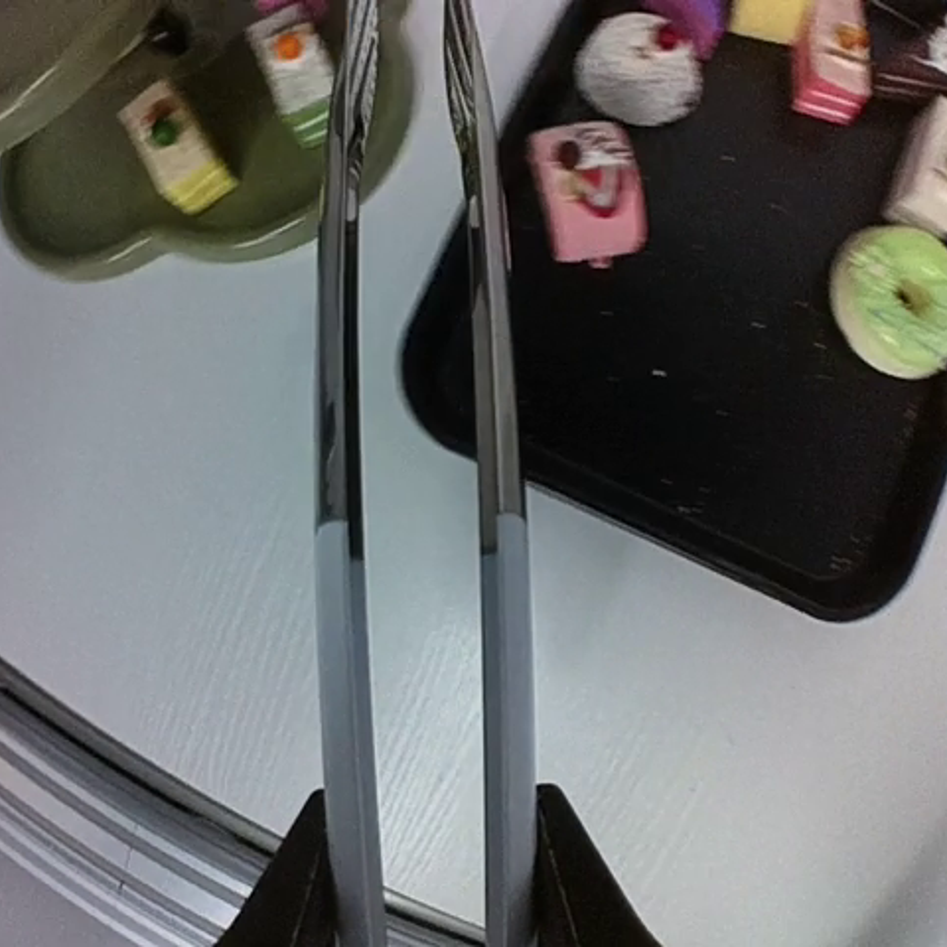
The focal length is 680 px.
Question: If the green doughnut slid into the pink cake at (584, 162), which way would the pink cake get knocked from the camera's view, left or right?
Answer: left

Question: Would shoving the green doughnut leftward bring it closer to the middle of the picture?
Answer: yes

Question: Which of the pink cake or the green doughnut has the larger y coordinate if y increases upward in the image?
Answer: the pink cake

